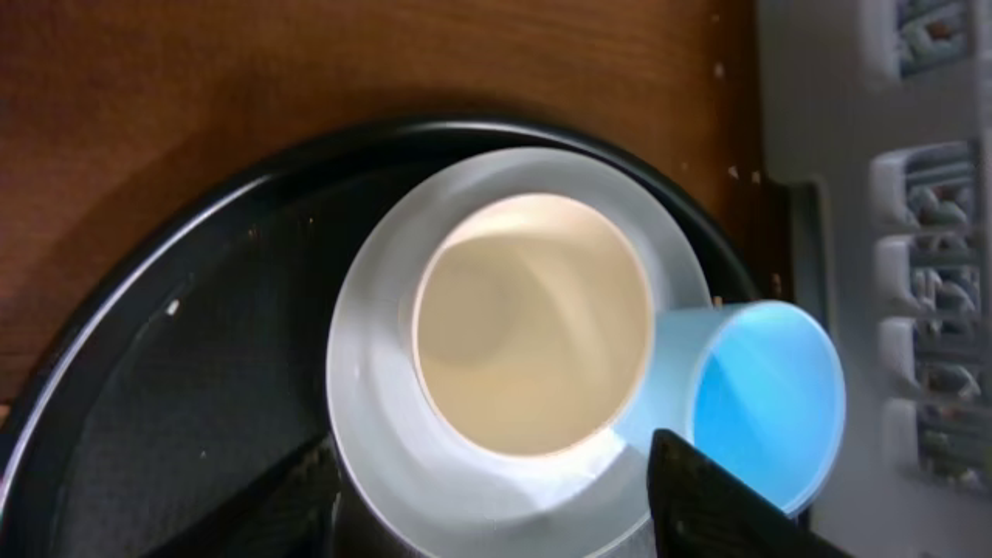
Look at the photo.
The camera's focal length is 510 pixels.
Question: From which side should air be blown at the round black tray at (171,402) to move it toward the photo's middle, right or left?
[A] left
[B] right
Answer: A

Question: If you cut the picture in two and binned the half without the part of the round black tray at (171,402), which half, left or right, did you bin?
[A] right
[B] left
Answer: A

